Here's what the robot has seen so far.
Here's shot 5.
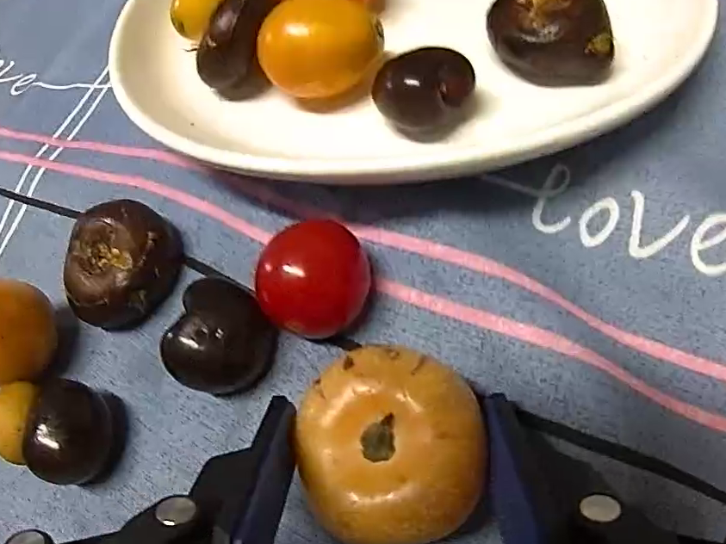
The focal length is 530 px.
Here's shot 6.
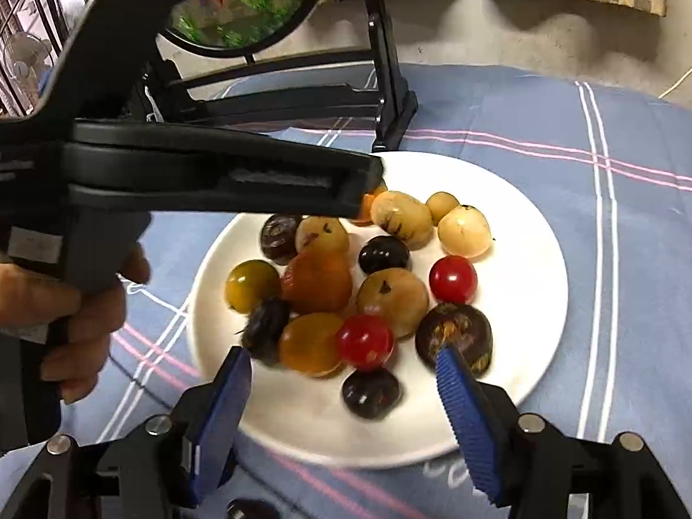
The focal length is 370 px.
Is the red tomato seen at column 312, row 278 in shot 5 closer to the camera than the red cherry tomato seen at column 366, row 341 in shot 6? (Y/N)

Y

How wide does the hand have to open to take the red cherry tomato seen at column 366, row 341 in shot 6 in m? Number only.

0.030

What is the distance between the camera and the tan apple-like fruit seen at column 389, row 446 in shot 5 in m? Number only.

0.103

